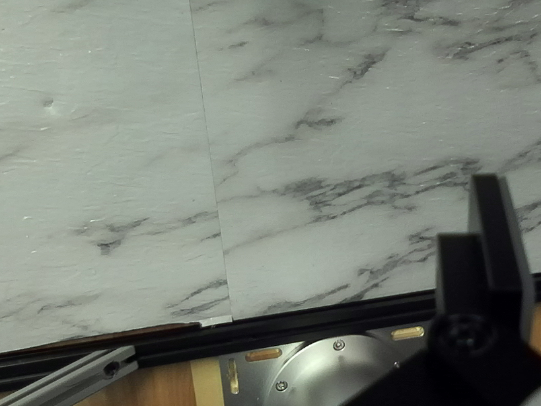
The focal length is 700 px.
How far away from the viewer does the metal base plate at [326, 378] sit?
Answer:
0.525 metres
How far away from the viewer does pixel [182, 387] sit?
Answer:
0.576 metres
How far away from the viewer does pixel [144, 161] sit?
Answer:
0.524 metres
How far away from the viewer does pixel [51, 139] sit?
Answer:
0.514 metres
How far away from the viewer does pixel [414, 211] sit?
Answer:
0.557 metres
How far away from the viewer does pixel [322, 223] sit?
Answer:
0.551 metres
